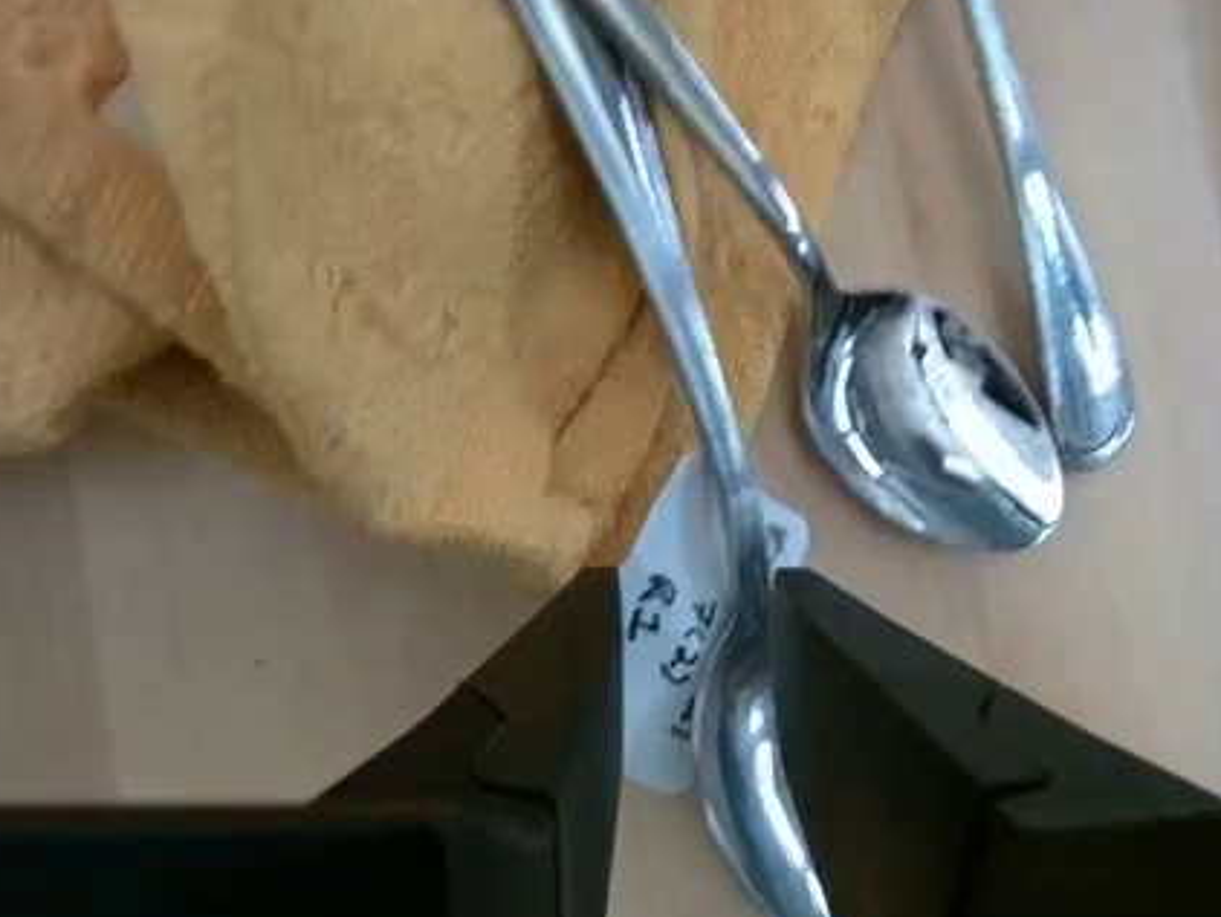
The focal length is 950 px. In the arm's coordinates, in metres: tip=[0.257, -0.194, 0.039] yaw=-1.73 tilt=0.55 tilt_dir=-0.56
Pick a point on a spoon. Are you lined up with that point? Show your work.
Spoon: at (750, 551)
Where the gripper would land: (610, 618)
Error right in the image ≈ 0.023 m
Error up in the image ≈ 0.011 m
Image right, in the arm's axes = (cos(yaw), sin(yaw)) = (cos(-1.73), sin(-1.73)) = (-0.159, -0.987)
Image up, in the arm's axes = (-sin(yaw), cos(yaw)) = (0.987, -0.159)
Move = error right · image right + error up · image up = 0.023 · (-0.159, -0.987) + 0.011 · (0.987, -0.159) = (0.007, -0.024) m
New position = tip + move = (0.257, -0.194) + (0.007, -0.024) = (0.264, -0.218) m
Distance to move = √(0.007² + (-0.024)²) = 0.025 m
Lined up (within 0.02 m)? 0.025 ≥ 0.02, so no
